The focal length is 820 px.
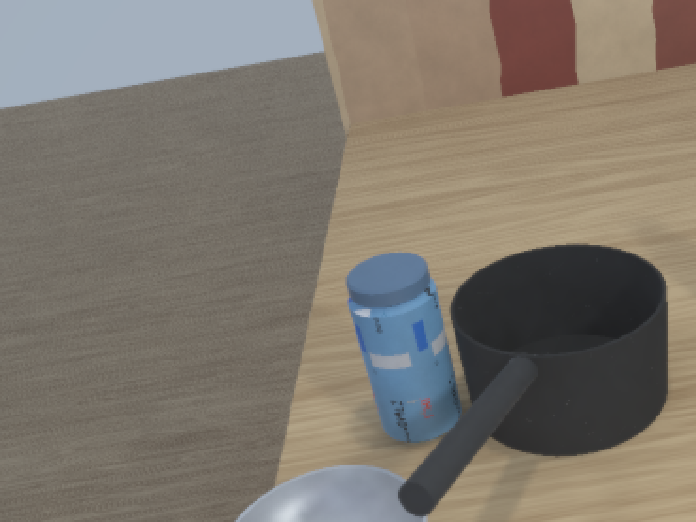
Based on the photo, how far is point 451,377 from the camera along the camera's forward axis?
64.7 centimetres

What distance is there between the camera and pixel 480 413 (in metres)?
0.498

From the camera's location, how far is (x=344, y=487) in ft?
1.955

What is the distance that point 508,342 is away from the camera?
2.391 ft

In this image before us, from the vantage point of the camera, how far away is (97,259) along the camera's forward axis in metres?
2.877

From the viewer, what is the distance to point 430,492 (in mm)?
432

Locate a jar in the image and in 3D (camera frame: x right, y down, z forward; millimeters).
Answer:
[404, 345], at (42, 63, 610)

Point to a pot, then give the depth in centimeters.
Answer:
(561, 387), 56.8 centimeters

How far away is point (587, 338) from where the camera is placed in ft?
2.369

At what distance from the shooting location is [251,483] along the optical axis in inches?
64.75
